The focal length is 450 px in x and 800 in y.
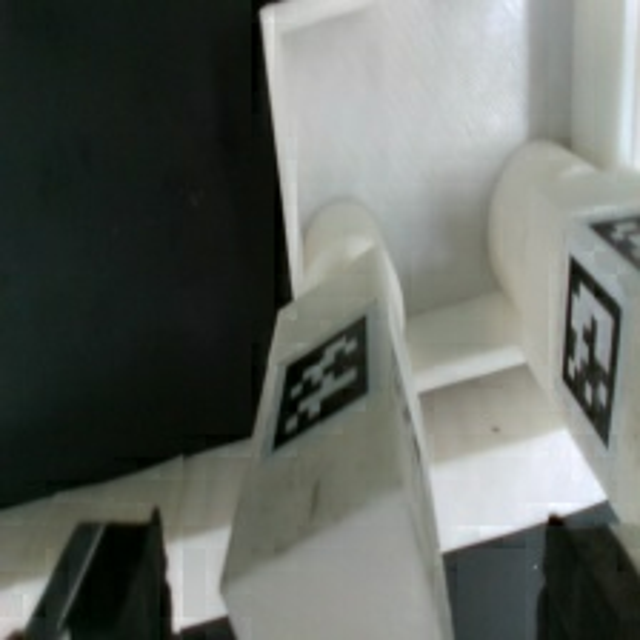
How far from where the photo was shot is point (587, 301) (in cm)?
11.0

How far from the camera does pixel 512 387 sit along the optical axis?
15.3 centimetres

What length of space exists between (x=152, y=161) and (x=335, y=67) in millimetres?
63

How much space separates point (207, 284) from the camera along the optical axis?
6.31 inches

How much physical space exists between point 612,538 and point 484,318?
9.2cm

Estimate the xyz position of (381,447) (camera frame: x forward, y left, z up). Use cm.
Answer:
(7.5, -0.9, -1.2)

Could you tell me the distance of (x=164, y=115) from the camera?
0.148 metres

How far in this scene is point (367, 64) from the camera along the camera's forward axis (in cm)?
14.6

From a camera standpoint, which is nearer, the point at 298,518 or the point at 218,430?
the point at 298,518

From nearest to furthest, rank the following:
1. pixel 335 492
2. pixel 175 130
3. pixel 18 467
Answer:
1. pixel 335 492
2. pixel 175 130
3. pixel 18 467

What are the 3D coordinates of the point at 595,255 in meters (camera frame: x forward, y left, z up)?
(0.108, -0.064, 0.008)

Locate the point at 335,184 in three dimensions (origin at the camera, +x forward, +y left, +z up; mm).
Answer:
(153, -4, 25)

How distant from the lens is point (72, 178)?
150 mm

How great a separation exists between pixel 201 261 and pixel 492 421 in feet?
0.341

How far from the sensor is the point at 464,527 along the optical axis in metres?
0.154

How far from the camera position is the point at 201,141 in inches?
5.90

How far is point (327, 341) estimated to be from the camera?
10.4cm

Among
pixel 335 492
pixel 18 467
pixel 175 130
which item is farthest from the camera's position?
pixel 18 467

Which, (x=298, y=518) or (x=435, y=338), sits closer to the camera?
(x=298, y=518)

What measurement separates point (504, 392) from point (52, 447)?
16.3cm

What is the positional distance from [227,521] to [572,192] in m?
0.119

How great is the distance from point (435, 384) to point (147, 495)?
10.5 cm
